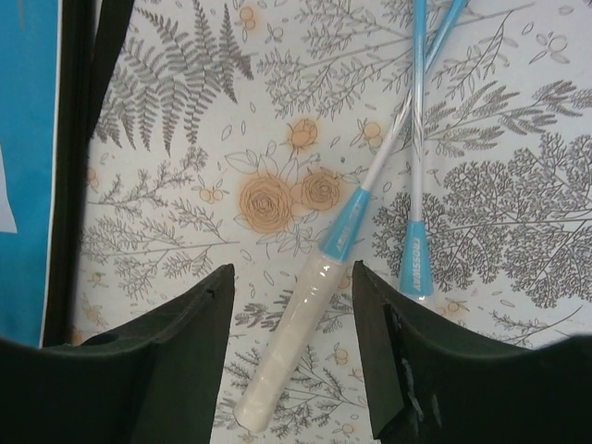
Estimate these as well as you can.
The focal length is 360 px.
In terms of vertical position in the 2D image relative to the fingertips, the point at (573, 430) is further down.
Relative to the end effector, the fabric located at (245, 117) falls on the left.
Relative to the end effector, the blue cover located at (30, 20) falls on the left.
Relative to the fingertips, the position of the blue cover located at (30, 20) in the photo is higher.
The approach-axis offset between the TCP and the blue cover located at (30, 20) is 0.197 m.
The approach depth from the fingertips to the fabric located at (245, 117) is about 0.135 m.
